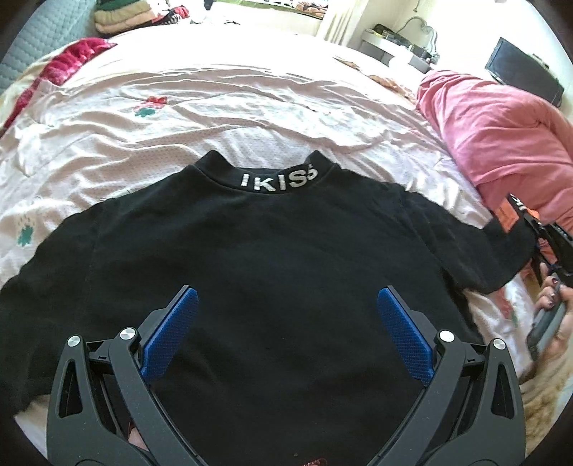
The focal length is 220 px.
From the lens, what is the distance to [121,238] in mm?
153

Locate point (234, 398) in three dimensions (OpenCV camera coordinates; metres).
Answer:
(-0.036, 0.118, 0.118)

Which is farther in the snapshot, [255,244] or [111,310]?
[255,244]

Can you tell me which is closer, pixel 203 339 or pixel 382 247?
pixel 203 339

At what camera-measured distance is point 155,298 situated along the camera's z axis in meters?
0.142

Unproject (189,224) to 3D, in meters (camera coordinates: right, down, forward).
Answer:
(-0.085, -0.004, 0.183)

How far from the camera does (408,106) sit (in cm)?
63.5

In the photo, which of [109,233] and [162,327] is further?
[109,233]

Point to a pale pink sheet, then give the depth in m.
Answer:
[214,104], 0.308 m

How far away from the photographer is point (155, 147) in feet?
0.707

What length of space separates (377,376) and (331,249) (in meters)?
0.129

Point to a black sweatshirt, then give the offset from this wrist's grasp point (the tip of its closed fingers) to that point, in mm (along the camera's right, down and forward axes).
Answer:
(258, 258), offset (-24, -9, 58)

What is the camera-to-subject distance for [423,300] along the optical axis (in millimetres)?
199

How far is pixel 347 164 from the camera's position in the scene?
0.988 ft

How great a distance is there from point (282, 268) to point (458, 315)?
8.87 inches

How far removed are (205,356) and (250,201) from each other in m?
0.147

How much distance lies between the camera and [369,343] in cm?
16.3

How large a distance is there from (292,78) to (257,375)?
0.534 m

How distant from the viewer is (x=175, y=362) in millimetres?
122
